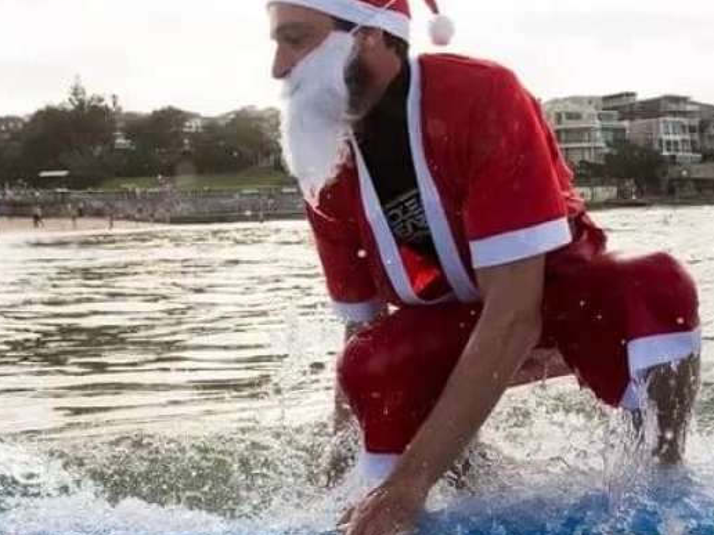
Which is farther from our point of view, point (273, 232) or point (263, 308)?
point (273, 232)

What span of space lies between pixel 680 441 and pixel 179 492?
69.6 inches

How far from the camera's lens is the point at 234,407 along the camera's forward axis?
5.34 m

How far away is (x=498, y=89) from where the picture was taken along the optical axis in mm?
2430

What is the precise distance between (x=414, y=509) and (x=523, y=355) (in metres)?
0.44

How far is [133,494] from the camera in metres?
3.62

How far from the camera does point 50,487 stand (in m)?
3.46

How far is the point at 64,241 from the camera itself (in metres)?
34.2

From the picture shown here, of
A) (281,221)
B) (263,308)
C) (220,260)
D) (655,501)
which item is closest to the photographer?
(655,501)

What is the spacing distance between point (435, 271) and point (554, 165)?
423 mm

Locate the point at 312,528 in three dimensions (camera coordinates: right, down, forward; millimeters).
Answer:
(-106, 634, 2461)

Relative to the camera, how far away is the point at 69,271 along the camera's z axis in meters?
18.1

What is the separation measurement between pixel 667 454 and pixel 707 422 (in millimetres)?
1931

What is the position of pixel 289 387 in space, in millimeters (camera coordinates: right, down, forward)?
(-382, 702, 5950)

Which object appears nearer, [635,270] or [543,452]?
[635,270]

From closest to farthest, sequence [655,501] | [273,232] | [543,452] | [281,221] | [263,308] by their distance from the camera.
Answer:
[655,501] < [543,452] < [263,308] < [273,232] < [281,221]

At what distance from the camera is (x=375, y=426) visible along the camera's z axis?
254 cm

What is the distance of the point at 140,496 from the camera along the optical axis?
3573 mm

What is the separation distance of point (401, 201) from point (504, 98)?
37cm

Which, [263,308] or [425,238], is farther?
[263,308]

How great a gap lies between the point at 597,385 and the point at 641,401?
0.41ft

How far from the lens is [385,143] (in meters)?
2.53

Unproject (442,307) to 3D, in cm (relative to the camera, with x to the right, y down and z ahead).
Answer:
(23, 11, 265)
